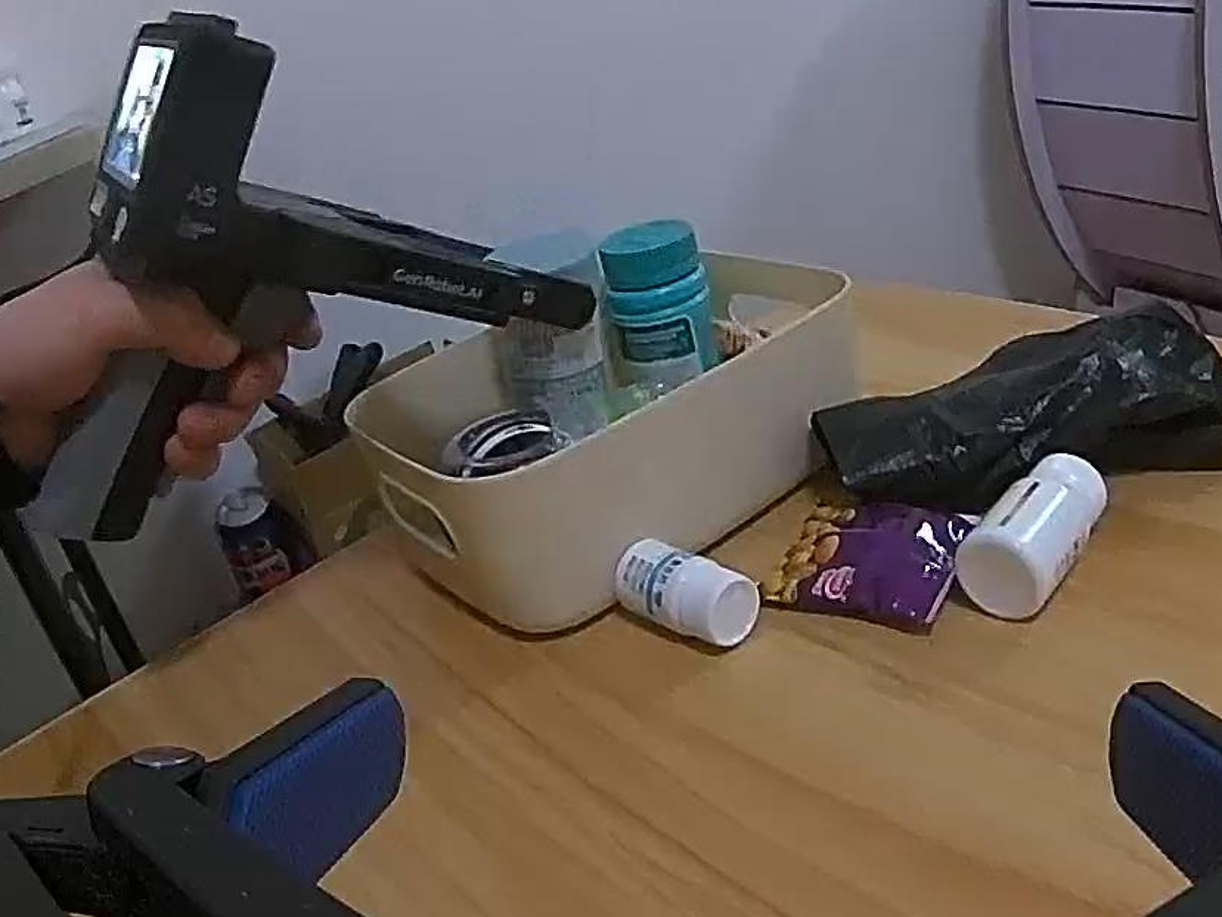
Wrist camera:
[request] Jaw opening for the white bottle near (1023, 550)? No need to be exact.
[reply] Around 3 cm.
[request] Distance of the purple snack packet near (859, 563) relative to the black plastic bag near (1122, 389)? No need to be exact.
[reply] Around 11 cm.
